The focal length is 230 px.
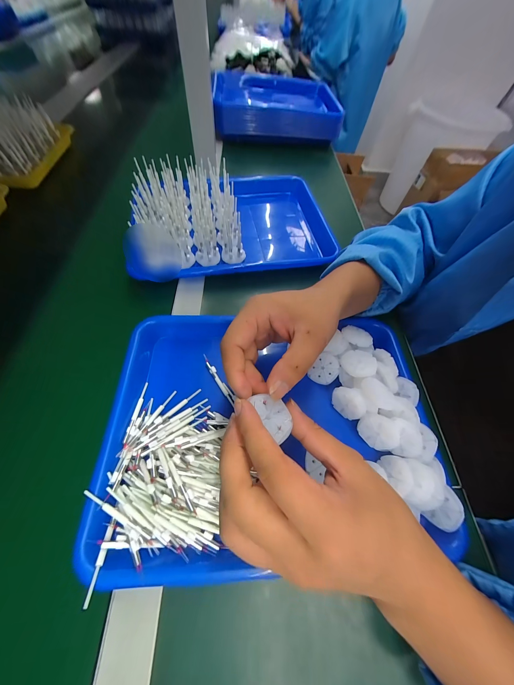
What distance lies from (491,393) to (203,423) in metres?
0.323

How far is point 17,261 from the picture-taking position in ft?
1.795

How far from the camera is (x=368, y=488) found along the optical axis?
14.7 cm

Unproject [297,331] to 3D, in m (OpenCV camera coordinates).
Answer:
(0.034, -0.010, 0.189)

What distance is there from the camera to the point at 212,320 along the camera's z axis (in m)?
0.287

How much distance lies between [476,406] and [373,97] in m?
1.909

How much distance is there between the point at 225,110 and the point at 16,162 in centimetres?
43.2

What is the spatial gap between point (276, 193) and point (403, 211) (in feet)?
0.845

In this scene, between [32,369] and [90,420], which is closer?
[32,369]

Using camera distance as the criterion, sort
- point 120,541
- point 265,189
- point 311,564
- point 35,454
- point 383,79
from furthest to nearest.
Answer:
point 383,79, point 35,454, point 265,189, point 120,541, point 311,564

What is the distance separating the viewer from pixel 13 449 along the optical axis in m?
0.592

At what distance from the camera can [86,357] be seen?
2.362ft

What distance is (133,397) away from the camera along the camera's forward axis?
0.258m

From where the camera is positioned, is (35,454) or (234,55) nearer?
(35,454)

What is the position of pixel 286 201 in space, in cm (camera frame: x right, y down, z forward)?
(6.2, -29.4, 47.5)

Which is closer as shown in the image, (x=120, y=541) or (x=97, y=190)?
(x=120, y=541)

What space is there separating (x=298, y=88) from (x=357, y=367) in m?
0.914

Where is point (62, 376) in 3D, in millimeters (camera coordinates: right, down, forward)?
(-590, 105, 691)

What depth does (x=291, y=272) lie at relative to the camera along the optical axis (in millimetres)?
377

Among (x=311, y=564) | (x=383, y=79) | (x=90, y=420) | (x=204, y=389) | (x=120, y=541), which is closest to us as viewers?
(x=311, y=564)

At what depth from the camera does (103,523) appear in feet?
0.626

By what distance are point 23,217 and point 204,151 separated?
1.398ft

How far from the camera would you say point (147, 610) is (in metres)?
0.192
